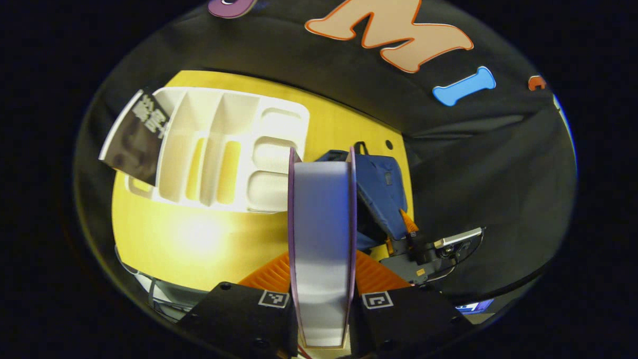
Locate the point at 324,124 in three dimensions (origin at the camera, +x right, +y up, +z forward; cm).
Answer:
(1.6, 21.4, 54.8)

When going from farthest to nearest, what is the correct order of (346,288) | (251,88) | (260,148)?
1. (251,88)
2. (260,148)
3. (346,288)

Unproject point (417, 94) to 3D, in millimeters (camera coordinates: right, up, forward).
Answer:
(318, 318, 417)

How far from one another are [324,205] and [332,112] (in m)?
0.573

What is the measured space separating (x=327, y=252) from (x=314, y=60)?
0.497 metres

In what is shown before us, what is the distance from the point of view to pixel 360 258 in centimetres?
11.0

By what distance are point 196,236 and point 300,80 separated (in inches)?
23.19

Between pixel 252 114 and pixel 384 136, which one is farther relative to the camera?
pixel 384 136

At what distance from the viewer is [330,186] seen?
91 millimetres

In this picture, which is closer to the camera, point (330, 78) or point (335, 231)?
point (335, 231)

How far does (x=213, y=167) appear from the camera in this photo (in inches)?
13.51

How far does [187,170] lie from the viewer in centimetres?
33.2

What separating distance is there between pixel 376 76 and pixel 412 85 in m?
0.114

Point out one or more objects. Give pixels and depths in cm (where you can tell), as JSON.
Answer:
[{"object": "thick book", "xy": [321, 241], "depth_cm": 8.5}, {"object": "yellow table", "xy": [199, 241], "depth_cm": 31.3}, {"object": "blue schoolbag", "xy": [380, 191]}, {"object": "white bookshelf", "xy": [220, 151], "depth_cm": 38.1}, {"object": "dark-covered book", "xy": [135, 138]}]

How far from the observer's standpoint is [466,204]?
57.2 cm

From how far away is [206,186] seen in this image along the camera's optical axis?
29.2cm

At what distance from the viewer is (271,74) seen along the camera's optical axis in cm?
42.0

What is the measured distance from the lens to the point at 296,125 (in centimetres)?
32.1
